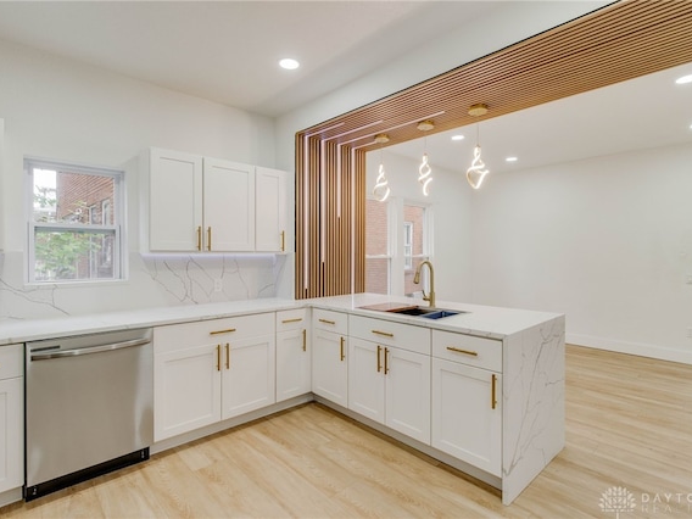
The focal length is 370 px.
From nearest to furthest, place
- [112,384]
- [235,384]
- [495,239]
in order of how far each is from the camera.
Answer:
[112,384], [235,384], [495,239]

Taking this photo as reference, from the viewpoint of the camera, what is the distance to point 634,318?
16.6ft

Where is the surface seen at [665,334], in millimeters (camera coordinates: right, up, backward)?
(4166, -977, -4811)

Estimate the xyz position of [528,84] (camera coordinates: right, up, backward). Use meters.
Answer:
(1.24, 1.19, -2.51)

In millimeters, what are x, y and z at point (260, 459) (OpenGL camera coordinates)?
(-584, -1361, -2498)

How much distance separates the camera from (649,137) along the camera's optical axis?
174 inches

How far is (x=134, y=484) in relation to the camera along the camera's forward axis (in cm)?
224

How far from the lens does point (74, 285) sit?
274 cm

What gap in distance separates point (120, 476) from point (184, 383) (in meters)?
0.64

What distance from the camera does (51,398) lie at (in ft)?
6.92

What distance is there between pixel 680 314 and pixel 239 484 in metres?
5.55

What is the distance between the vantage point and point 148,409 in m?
2.47

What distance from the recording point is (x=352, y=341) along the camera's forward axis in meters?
2.99

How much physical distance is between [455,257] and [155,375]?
5.21 metres

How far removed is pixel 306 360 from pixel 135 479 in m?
1.50

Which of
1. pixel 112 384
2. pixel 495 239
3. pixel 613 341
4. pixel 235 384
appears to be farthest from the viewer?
pixel 495 239

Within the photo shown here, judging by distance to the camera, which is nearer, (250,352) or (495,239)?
(250,352)

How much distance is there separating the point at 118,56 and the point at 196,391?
2.51m

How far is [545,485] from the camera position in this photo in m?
2.23

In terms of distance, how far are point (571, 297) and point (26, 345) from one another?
21.0 ft

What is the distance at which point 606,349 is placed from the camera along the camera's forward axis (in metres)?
5.29

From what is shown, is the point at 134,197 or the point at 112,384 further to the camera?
the point at 134,197

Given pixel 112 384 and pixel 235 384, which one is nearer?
pixel 112 384
